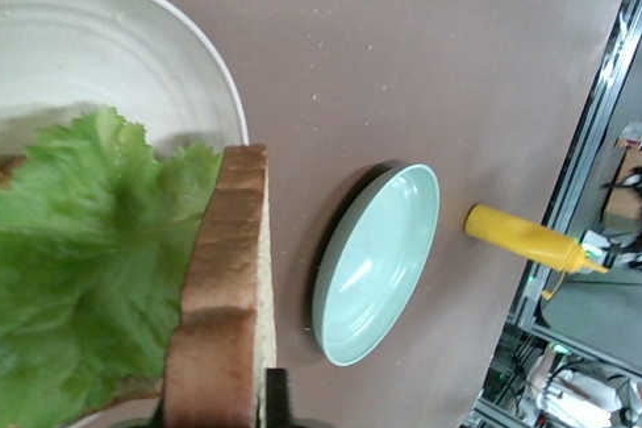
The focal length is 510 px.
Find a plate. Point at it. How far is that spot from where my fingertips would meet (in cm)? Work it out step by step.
Where the fingertips would meet: pixel (230, 397), depth ≈ 16.4 cm
Plate: pixel (382, 239), depth ≈ 50.1 cm
Forward = object depth − fingertip depth = 50.1 − 16.4 = 33.7 cm
Right of the fingertips ≈ 12.8 cm
Down from the fingertips ≈ -2.8 cm
Distance = √(forward² + right² + down²) = √(33.7² + 12.8² + (-2.8)²) = 36.2 cm
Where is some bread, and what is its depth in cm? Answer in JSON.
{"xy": [221, 349], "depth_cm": 10.2}
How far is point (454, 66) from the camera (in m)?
0.513
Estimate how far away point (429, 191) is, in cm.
50.4
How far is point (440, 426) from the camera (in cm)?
116.0
